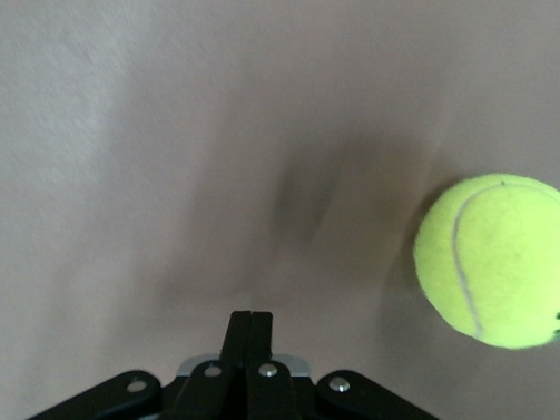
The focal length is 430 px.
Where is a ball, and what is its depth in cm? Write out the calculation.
Pixel: (510, 263)
Edge pixels: (472, 337), (547, 185)
Size in pixels = sqrt((547 - 472)**2 + (337 - 185)**2) = 169 px
Actual size ~ 5.9 cm
Distance = focal length * actual size / size in pixels = 430 * 5.9 / 169 = 15.0 cm
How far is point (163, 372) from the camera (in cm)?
16.8
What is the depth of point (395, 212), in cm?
17.4
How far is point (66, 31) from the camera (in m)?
0.14
